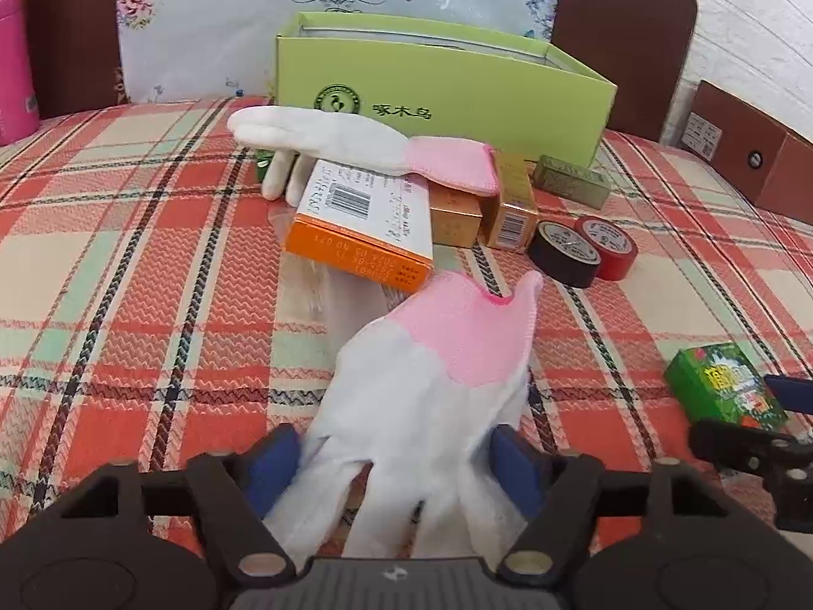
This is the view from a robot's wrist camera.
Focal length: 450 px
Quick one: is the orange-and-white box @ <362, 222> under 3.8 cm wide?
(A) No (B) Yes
A
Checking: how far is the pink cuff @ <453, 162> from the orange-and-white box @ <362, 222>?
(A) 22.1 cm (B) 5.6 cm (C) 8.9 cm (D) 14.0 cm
C
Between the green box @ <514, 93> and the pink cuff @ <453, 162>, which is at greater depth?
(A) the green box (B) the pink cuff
A
